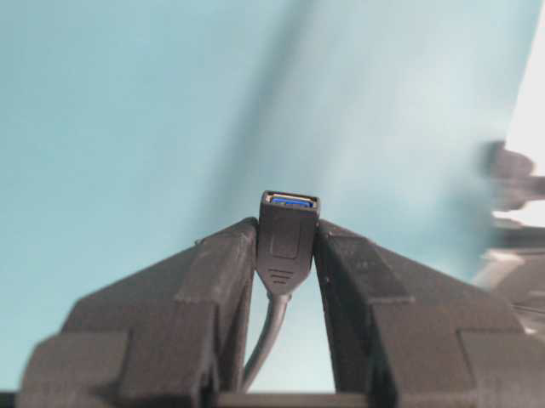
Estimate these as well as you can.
(1) How far away does the USB located at 289,242 sit from the point where this was shot?
Solution: The distance from the camera to the USB located at 289,242 comes out to 160 mm.
(2) Tell me the distance from the viewpoint to the spot at 48,249.
Solution: The range from the camera to the spot at 48,249 is 300 mm.
(3) Using depth, how far is the spot at 500,359 from the USB located at 289,242?
Solution: The straight-line distance between the spot at 500,359 and the USB located at 289,242 is 94 mm.
